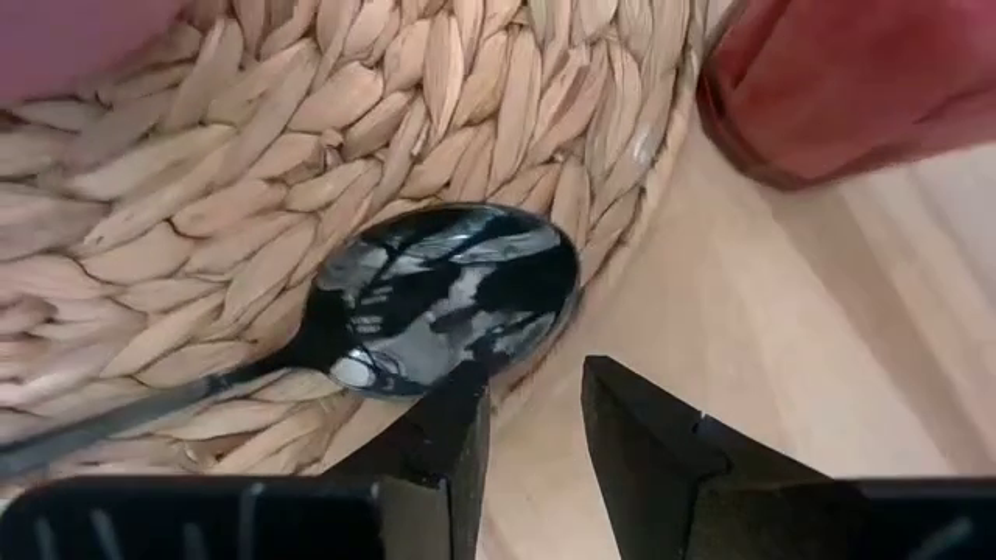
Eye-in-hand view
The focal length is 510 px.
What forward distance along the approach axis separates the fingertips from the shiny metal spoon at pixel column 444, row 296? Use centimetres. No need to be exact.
2 cm.

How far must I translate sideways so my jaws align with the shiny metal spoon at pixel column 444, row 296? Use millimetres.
Left by 23 mm.

